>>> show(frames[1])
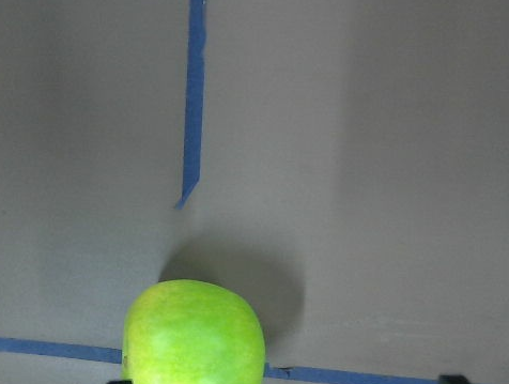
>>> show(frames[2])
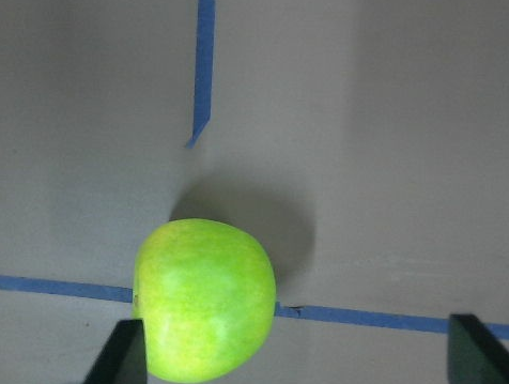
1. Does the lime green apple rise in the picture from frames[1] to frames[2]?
yes
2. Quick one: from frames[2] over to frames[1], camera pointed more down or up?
up
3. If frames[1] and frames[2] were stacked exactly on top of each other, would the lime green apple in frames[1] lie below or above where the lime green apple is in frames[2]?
below
